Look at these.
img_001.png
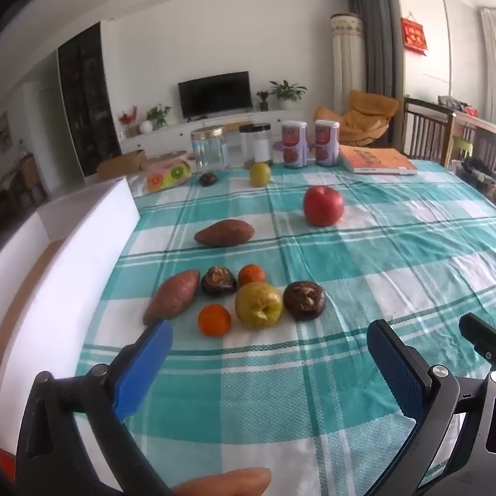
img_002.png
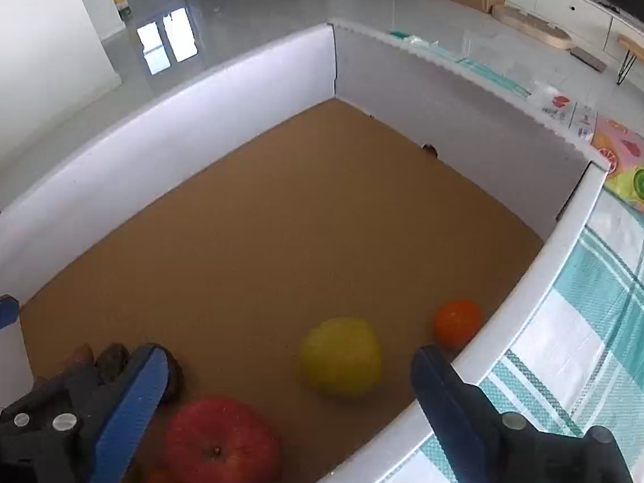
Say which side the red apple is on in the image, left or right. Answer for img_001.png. Right.
